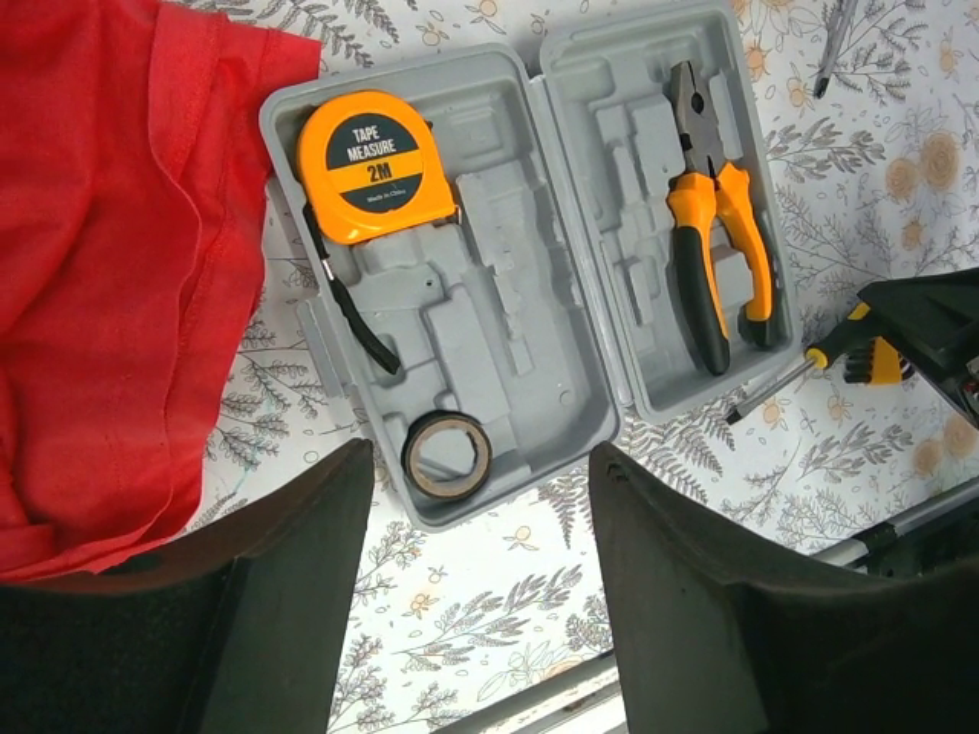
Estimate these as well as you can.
After mirroring the image left-to-right, which would appear higher, the pliers at [712, 184] or the screwdriver at [854, 329]?
Answer:
the pliers
Do you disagree or agree: the gripper isn't to the right of the pliers at [712, 184] in the wrist camera image.
Answer:
agree
With the camera's rightward direction counted as positive, is the sideways correction the gripper needs to line up with the screwdriver at [854, 329] negative or positive?
Answer:
positive
